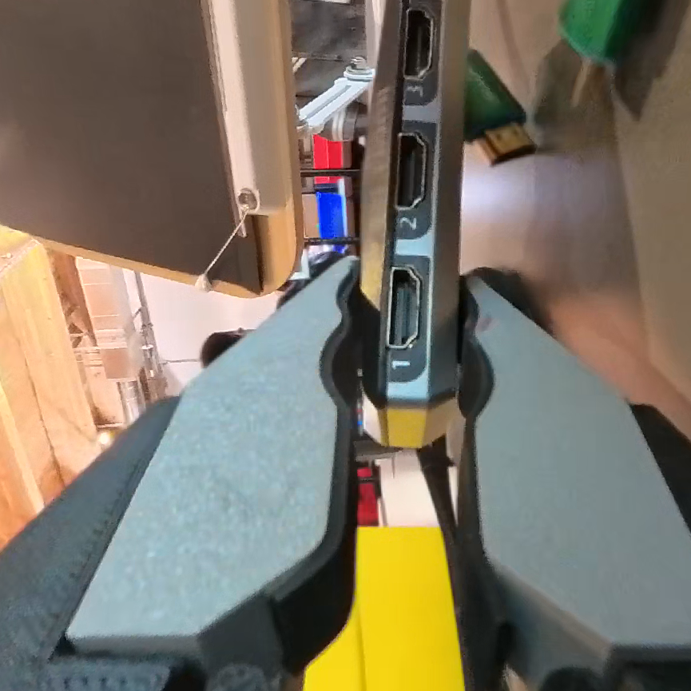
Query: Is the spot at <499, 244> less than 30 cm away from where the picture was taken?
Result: yes
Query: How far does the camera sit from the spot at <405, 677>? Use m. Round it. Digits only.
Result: 0.28
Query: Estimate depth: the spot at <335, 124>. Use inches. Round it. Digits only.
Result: 73
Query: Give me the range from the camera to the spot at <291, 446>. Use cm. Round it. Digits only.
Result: 9
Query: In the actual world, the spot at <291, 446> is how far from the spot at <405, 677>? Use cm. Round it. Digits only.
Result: 23
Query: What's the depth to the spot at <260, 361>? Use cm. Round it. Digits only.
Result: 10
